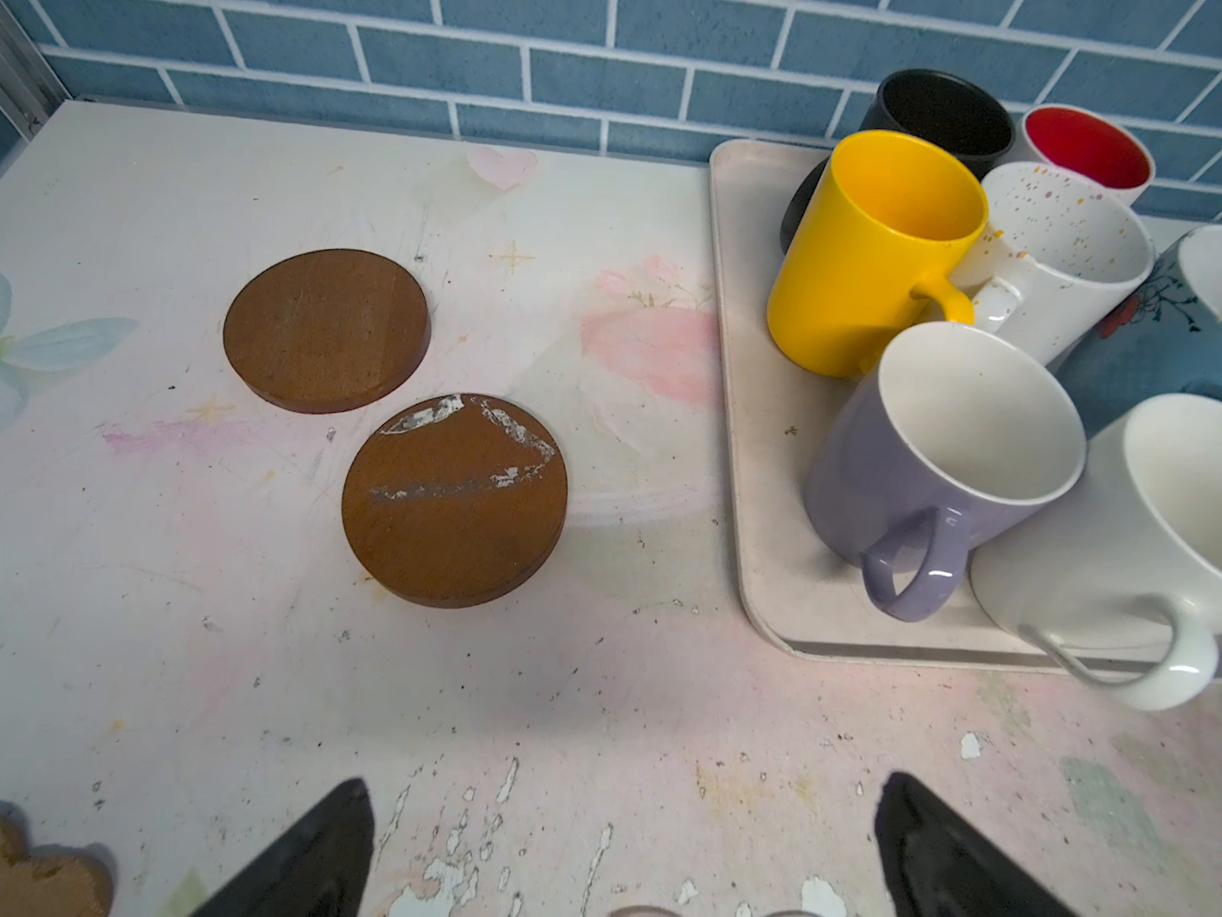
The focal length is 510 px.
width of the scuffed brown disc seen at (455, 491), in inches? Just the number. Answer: 4.3
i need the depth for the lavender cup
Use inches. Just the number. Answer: 8.0
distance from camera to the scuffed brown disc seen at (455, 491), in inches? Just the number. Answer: 10.2
